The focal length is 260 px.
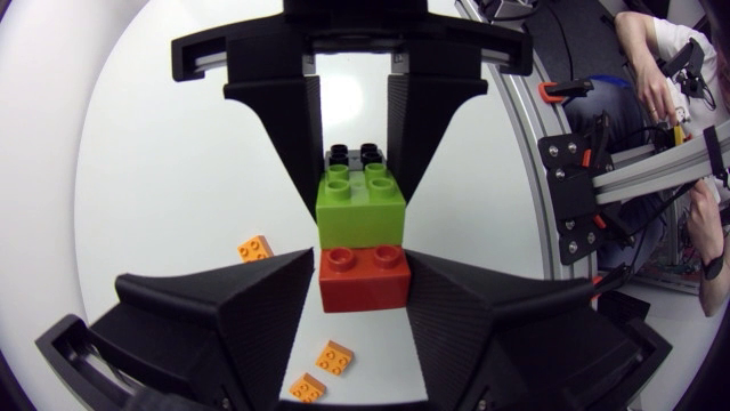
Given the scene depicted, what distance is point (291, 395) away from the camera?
0.823ft

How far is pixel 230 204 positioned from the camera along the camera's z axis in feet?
0.989

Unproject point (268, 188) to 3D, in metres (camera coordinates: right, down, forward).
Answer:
(-0.102, 0.004, 0.302)

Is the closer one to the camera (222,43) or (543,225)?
(222,43)

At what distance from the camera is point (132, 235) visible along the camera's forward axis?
0.999 ft

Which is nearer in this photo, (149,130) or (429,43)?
(429,43)

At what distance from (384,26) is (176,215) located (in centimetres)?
35.9

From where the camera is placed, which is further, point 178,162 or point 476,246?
point 178,162

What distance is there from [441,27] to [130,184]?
48.2 cm

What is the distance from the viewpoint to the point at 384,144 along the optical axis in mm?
302

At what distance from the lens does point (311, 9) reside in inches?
2.85

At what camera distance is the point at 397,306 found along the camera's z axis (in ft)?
0.298

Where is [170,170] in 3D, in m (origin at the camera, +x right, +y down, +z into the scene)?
(-0.273, -0.023, 0.318)

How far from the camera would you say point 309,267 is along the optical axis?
0.324ft

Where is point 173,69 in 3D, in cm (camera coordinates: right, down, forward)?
(-7.9, -5.2, 8.6)

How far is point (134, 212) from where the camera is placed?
311 mm

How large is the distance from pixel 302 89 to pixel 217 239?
282 millimetres

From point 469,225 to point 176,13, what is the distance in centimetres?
72.3

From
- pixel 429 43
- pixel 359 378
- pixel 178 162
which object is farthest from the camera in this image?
pixel 178 162

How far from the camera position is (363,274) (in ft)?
0.285

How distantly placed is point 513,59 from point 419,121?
0.061 meters

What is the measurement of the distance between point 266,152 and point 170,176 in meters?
0.165

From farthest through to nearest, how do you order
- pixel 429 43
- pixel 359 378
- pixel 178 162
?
pixel 178 162
pixel 359 378
pixel 429 43
